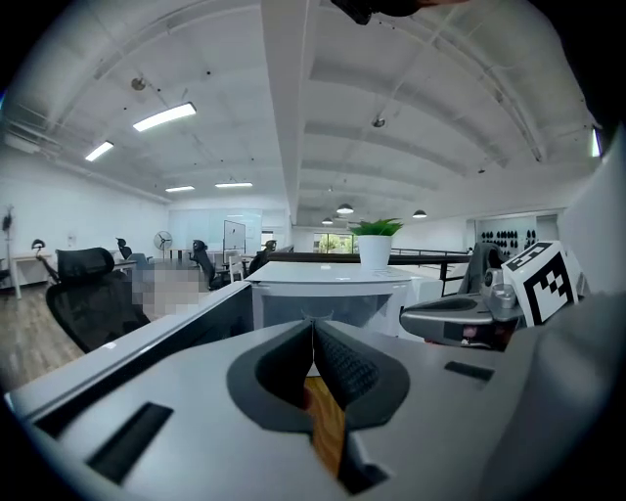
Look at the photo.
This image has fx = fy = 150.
I'd like the distance from the camera to the spot at pixel (192, 223). I need it in m.
5.20 m.
whats closer to the camera the spot at pixel (264, 149) or the spot at pixel (424, 198)
The spot at pixel (264, 149).
Is the spot at pixel (426, 163) or is the spot at pixel (279, 184) the farther one from the camera?
The spot at pixel (279, 184).
